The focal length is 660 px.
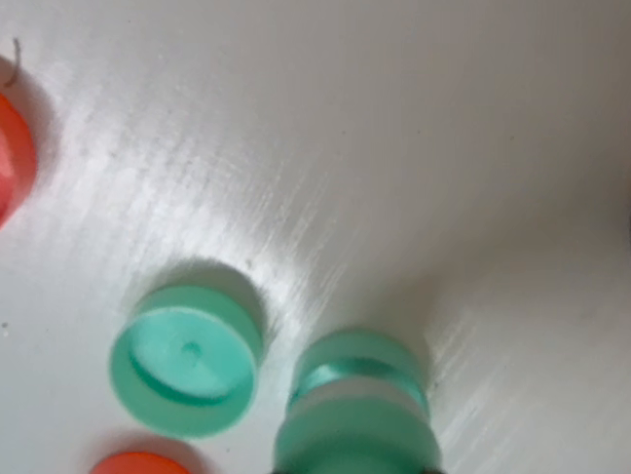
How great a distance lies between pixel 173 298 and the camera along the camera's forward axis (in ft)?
0.39

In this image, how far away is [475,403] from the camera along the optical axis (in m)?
0.13

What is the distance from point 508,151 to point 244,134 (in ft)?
0.14

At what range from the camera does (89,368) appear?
130 mm

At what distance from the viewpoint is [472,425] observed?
0.13 metres

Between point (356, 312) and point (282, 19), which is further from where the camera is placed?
point (356, 312)

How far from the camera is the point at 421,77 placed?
0.10 meters

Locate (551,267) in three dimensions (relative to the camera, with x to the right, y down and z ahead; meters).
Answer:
(0.043, 0.004, 0.116)

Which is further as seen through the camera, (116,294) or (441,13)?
(116,294)

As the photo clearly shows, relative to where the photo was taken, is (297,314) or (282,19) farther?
(297,314)

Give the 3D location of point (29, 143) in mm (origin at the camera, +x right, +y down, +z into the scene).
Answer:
(-46, -15, 109)

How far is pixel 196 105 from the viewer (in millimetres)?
106

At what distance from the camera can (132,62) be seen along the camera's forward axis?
103mm

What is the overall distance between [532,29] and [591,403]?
0.230 feet

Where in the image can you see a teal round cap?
(355, 362)

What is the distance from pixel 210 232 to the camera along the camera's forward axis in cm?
11.6

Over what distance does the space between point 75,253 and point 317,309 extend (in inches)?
1.73
